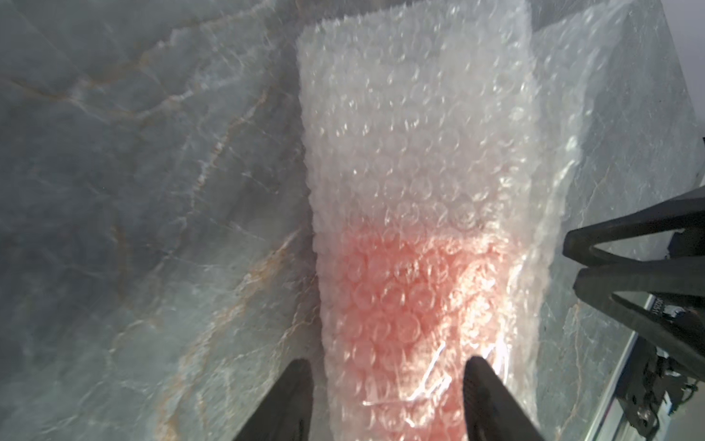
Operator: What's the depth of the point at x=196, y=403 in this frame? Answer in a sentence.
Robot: The depth is 15.8 cm.
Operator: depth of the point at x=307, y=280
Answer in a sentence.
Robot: The depth is 17.6 cm.
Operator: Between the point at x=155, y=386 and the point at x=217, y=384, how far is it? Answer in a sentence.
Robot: The distance is about 2.5 cm.
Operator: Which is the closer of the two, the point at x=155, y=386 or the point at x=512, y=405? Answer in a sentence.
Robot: The point at x=512, y=405 is closest.
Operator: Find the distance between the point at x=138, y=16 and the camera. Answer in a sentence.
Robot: It's about 14.1 cm away.
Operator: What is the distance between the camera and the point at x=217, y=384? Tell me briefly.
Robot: Depth: 16.1 cm.
